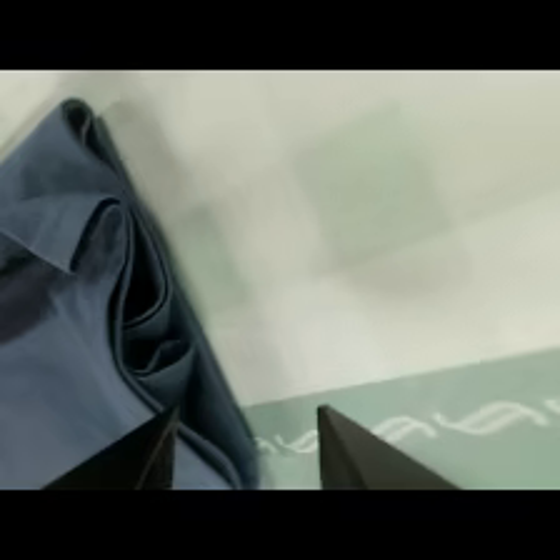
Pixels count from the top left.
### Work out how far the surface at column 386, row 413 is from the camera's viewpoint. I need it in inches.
8.5

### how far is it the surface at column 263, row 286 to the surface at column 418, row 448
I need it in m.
0.085

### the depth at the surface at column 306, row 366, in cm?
22.9

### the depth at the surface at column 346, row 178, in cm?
19.0

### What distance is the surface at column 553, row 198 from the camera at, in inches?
6.2

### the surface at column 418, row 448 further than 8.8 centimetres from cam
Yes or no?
yes

